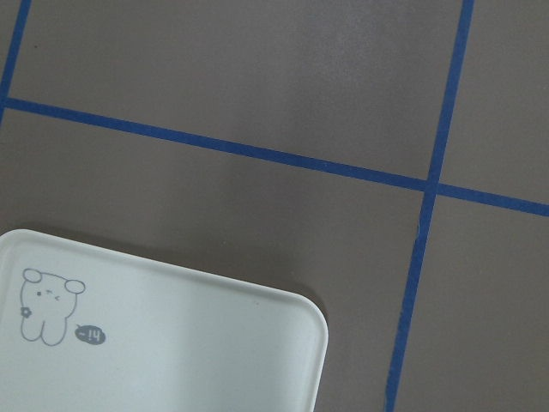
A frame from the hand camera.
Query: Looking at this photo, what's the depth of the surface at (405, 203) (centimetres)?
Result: 34.5
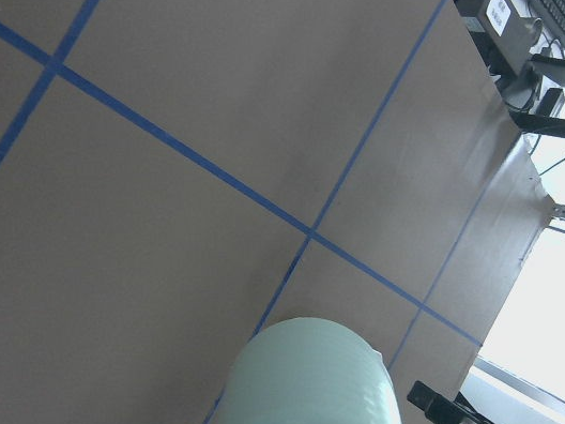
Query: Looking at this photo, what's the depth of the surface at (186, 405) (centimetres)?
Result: 62.7
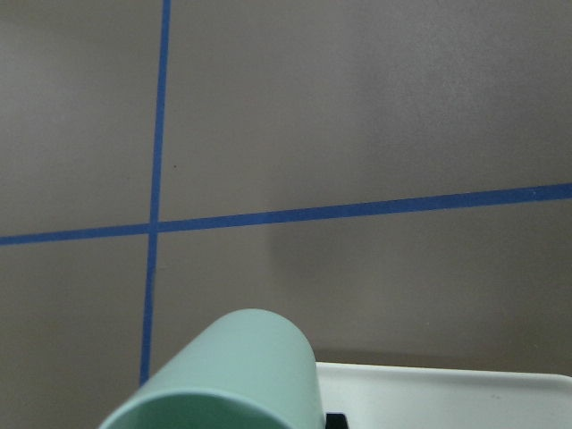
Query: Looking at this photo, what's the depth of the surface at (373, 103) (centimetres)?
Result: 32.9
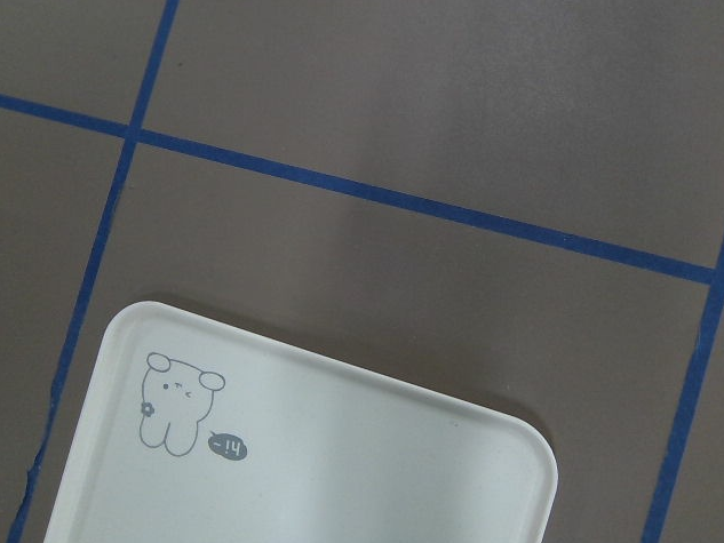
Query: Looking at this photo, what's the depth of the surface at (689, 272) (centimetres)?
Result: 31.9
